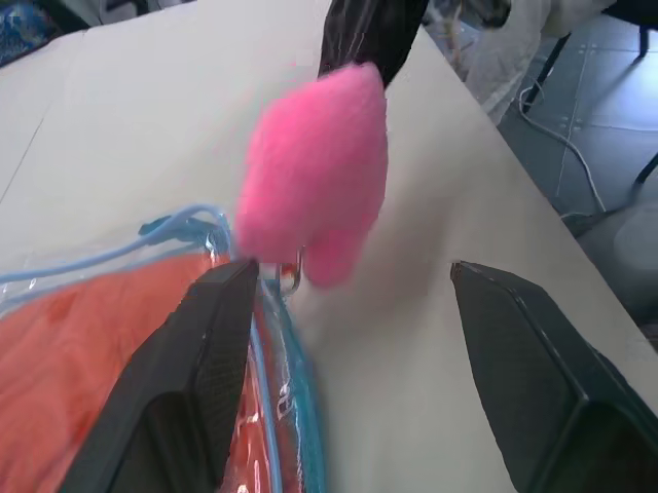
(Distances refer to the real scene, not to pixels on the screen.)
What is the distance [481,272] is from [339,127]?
0.06 m

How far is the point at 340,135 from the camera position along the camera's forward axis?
12.1cm

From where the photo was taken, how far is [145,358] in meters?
0.06

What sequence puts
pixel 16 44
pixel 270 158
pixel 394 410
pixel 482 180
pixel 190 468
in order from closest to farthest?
pixel 190 468
pixel 270 158
pixel 394 410
pixel 482 180
pixel 16 44

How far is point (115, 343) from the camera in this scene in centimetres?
19.2

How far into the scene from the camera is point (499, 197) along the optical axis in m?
0.23

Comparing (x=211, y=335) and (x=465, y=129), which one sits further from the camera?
(x=465, y=129)

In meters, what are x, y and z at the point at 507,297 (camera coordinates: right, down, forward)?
(0.033, 0.009, 0.075)

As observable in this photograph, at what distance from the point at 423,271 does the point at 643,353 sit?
96mm

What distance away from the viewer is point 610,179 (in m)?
0.91

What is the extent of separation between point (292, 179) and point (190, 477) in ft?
0.26

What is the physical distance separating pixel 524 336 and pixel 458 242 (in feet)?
0.49

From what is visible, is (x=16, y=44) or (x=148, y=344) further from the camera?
(x=16, y=44)

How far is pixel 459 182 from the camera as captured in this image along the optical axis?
24.0 centimetres

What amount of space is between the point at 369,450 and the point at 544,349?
11.2cm

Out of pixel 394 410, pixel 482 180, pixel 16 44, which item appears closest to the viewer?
pixel 394 410

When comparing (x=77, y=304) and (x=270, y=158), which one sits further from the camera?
(x=77, y=304)

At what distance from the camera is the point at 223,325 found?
72 millimetres

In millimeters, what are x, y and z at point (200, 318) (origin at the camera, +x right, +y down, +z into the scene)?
(-22, 12, 69)

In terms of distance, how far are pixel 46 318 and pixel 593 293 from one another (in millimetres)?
277

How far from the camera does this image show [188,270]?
210mm

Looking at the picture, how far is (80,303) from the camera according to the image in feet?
0.71

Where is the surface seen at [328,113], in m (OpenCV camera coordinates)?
(0.000, -0.040, 0.120)
